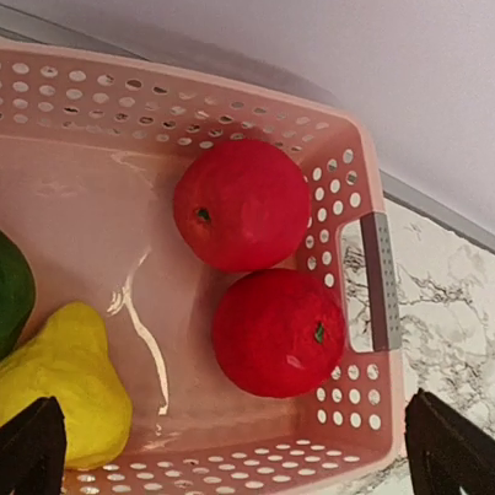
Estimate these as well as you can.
To reach the yellow fruit located at x=64, y=365, the hand has to go left.
In the pointing direction, the distance still to close between the jaws and the yellow fruit located at x=64, y=365 is 57 millimeters.
